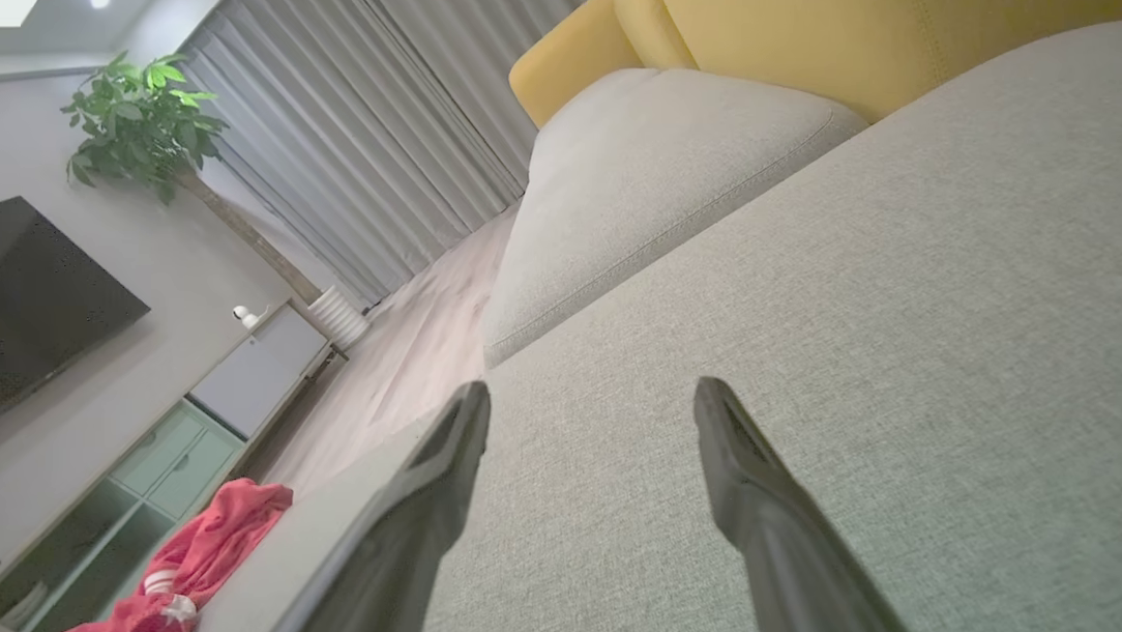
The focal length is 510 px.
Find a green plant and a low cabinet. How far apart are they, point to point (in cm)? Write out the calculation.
Green plant: at (140, 127), depth ≈ 259.3 cm
Low cabinet: at (129, 481), depth ≈ 181.8 cm
Difference across the image ≈ 179.4 cm
Depth difference = 259.3 - 181.8 = 77.5 cm
Total distance = √(difference across the image² + depth difference²) = √(179.4² + 77.5²) = 195.4 cm
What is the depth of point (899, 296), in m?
0.229
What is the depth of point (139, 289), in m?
2.577
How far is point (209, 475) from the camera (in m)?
2.079
